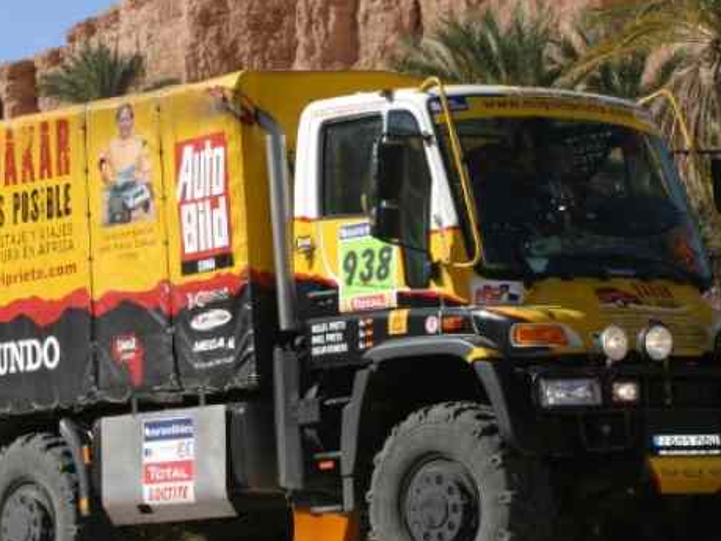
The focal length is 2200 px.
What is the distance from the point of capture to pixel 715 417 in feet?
43.7

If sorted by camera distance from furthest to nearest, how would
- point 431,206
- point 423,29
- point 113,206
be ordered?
point 423,29, point 113,206, point 431,206

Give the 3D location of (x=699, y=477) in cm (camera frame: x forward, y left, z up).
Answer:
(1313, -202, -123)

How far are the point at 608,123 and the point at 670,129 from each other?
17.0 m

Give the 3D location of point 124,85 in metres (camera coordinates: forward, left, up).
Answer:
(50.75, 5.45, 4.27)

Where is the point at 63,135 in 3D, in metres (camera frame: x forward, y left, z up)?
(15.76, 2.13, 0.97)

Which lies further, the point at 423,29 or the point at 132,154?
the point at 423,29

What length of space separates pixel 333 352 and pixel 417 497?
3.78ft

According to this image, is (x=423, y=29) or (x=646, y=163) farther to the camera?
(x=423, y=29)

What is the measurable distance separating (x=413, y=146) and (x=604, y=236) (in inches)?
51.9

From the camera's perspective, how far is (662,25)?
1268 inches

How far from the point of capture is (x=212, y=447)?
570 inches

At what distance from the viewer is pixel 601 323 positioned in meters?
13.0

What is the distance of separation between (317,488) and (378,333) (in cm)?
120

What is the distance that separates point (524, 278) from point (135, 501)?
142 inches

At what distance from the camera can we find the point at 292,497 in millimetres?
14106

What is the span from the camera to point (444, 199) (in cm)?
1296

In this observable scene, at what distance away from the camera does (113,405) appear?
15.8m

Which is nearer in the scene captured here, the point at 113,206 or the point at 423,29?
the point at 113,206

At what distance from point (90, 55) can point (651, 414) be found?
1556 inches

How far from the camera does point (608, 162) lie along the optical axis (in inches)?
546

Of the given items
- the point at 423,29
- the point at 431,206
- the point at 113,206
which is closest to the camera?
the point at 431,206

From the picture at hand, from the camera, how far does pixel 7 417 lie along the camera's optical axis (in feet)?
54.2
